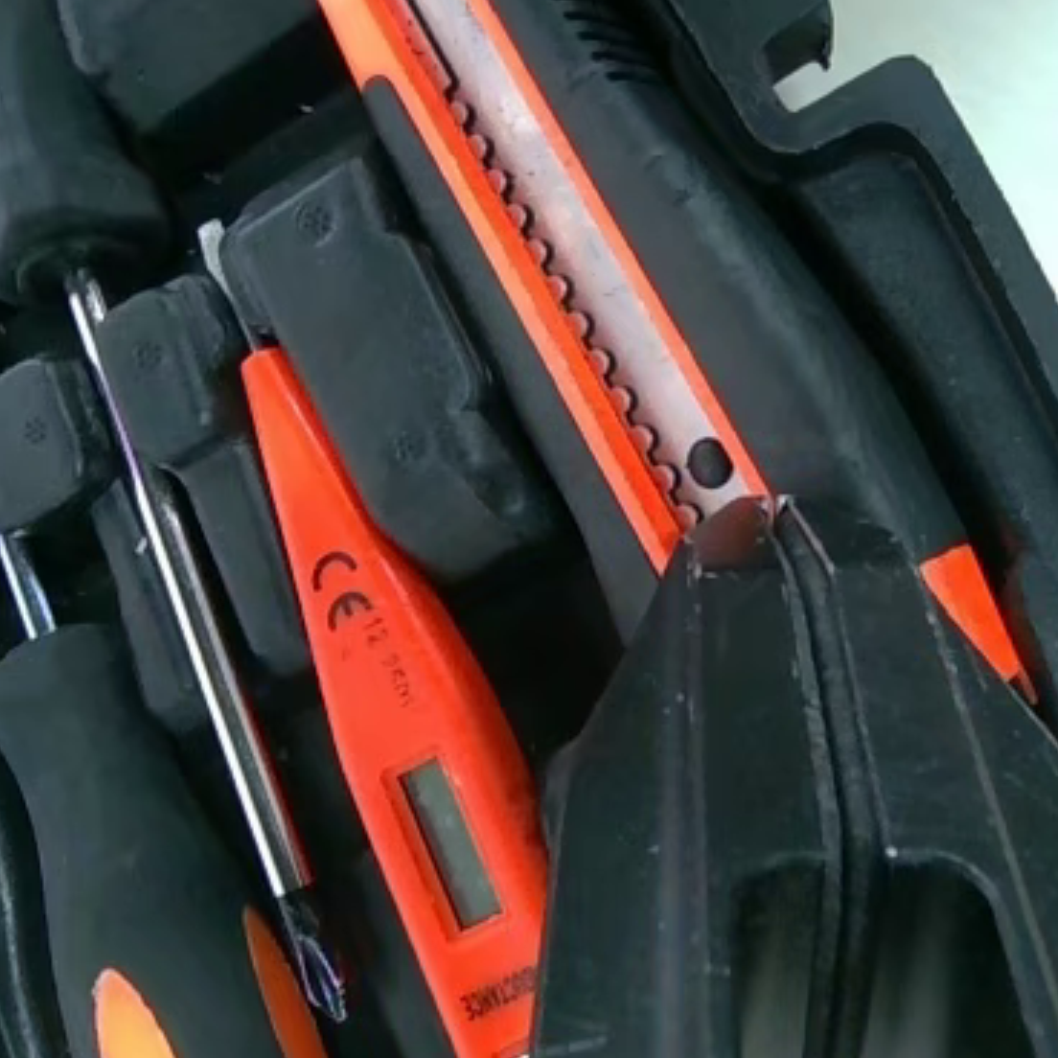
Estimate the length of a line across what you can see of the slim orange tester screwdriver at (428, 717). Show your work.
Real size ≈ 1.7 cm
Edges: (336, 752), (495, 692)
Size in the image = √((495 - 336)² + (752 - 692)²) = 170 px
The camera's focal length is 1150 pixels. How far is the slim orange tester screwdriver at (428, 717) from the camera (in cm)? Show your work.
Distance from the camera = focal length × real size / size in the image = 1150 × 1.7 / 170 = 11.5 cm
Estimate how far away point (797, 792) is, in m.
0.062
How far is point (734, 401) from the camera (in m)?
0.103
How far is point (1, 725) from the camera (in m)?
0.125
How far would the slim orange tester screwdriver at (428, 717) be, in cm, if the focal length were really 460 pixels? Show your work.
Distance from the camera = focal length × real size / size in the image = 460 × 1.7 / 170 = 4.6 cm
